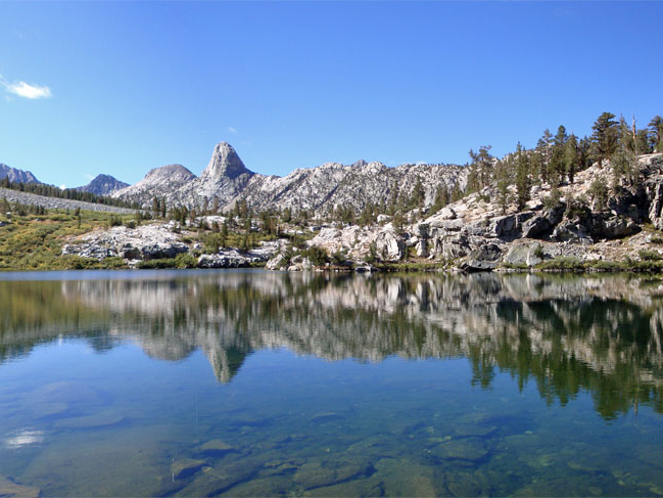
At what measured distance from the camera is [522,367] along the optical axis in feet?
70.5

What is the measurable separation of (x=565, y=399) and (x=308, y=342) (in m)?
14.2

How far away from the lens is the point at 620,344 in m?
26.5

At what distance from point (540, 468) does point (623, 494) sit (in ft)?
5.13

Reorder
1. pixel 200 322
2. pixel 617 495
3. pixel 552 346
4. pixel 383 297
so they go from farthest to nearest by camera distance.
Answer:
pixel 383 297 → pixel 200 322 → pixel 552 346 → pixel 617 495

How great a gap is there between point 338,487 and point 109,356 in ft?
58.3

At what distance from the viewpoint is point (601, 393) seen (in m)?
17.8

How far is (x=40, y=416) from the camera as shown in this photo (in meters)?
14.1

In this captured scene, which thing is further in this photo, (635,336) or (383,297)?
(383,297)

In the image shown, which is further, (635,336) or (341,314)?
(341,314)

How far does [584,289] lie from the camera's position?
59733 mm

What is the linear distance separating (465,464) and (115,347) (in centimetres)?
2114

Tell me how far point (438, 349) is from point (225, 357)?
1143 cm

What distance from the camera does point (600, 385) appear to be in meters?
18.7

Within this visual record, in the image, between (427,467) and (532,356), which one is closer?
(427,467)

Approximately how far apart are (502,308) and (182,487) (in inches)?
1490

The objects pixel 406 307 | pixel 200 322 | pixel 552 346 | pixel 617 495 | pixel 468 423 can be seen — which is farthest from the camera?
pixel 406 307

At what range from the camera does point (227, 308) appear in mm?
42837

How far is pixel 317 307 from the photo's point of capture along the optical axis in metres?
44.5

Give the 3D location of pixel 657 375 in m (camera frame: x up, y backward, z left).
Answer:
(-5.06, -20.15, -12.81)

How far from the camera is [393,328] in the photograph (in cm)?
3236

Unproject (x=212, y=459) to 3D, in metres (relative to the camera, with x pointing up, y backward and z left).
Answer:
(-5.15, -11.12, 2.92)

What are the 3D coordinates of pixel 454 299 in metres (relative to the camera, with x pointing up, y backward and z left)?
(-5.43, -51.92, -12.89)
